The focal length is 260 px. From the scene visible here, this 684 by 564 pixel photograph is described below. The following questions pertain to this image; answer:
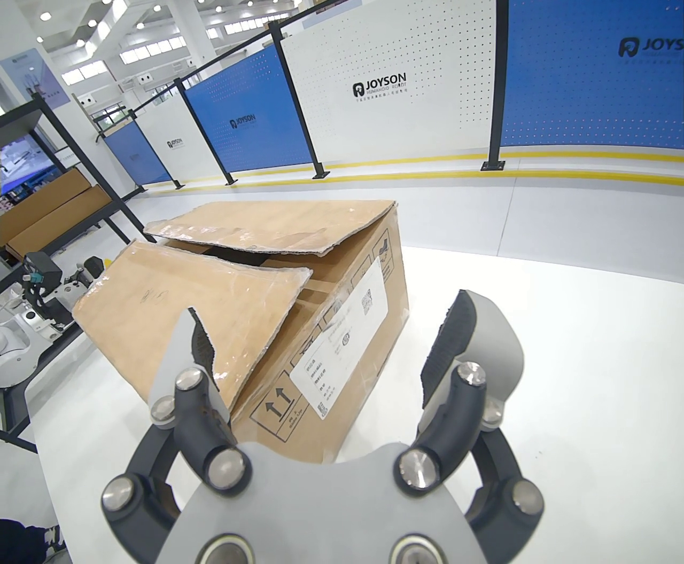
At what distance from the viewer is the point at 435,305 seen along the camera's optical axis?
0.342 m

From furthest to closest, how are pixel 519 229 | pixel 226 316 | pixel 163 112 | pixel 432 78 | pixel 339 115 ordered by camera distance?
pixel 163 112 > pixel 339 115 > pixel 432 78 > pixel 519 229 > pixel 226 316

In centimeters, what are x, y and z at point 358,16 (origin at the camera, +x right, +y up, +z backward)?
(12.9, 171.0, -152.9)

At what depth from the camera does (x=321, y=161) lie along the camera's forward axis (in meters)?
2.453

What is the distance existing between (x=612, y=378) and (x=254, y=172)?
3.385 meters

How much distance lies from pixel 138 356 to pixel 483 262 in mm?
405

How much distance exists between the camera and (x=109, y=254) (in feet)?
8.060

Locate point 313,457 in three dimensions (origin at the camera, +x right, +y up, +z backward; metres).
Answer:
(-0.021, -0.142, -0.214)

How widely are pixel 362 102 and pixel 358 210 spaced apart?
2148 mm

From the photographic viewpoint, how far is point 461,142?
180.8 centimetres

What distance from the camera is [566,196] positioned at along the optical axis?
4.313 ft

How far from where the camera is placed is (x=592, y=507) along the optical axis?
6.94 inches

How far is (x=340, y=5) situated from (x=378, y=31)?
32.0cm

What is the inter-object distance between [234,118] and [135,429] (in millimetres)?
2931

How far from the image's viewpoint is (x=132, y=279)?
26.2 cm

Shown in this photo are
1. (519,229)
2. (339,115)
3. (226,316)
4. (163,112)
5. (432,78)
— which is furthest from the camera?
(163,112)

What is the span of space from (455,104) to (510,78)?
1.097 ft

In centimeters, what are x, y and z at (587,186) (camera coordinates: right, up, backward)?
(134.5, 53.3, -131.9)

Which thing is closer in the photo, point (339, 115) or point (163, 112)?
point (339, 115)

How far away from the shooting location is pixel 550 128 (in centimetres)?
148.0

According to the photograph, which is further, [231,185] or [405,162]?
[231,185]

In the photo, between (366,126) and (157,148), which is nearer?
(366,126)

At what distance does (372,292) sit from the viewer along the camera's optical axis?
0.231 metres
